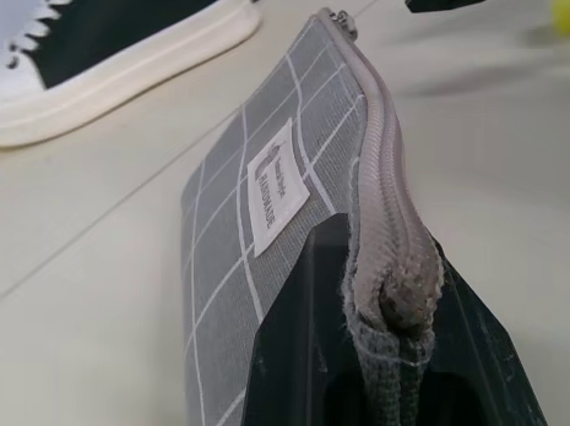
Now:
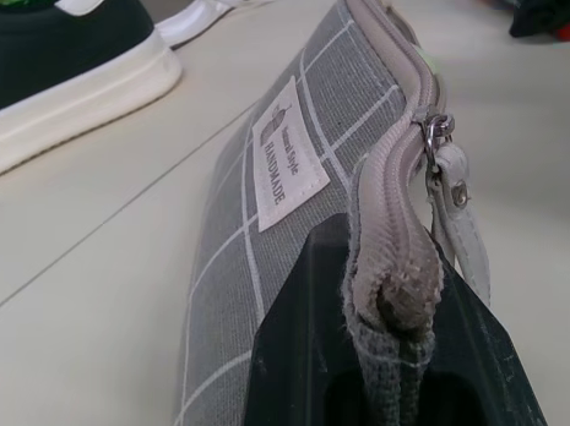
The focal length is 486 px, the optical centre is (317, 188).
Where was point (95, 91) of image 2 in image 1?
[191, 35]
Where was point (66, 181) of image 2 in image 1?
[174, 106]
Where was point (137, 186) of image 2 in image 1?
[233, 106]
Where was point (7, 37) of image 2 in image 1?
out of view
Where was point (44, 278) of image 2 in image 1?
[169, 169]
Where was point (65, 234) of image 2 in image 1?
[180, 141]
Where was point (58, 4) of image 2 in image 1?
out of view
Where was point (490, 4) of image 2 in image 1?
out of view
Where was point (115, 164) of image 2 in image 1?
[212, 92]
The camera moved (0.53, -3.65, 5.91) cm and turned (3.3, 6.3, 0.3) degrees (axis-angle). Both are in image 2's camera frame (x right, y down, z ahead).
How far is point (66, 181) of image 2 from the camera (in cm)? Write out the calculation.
Match in image 1: (174, 106)
Lens distortion: small
Corrected for the turn = (174, 106) rotated by (-3.3, -6.3, -0.3) degrees = (115, 133)
Shift in x = 115 - 66 = 49 px
Pixels from centre = 115 - 317 = -202 px
Depth = (focal length · move right - pixels from centre · move ahead) / shift = (486 · 0.53 - (-202) · 5.91) / 49 = (257.58 - (-1193.82)) / 49 = 1451.4 / 49 = 29.6 cm
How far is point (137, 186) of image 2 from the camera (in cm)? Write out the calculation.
Match in image 1: (233, 106)
Lens distortion: small
Corrected for the turn = (233, 106) rotated by (-3.3, -6.3, -0.3) degrees = (177, 133)
Shift in y = 133 - 186 = -53 px
Pixels from centre = 133 - 188 = -55 px
Depth = (focal length · move down - pixels from centre · move ahead) / shift = (486 · (-3.65) - (-55) · 5.91) / (-53) = (-1773.9 - (-325.05)) / (-53) = -1448.85 / (-53) = 27.3 cm
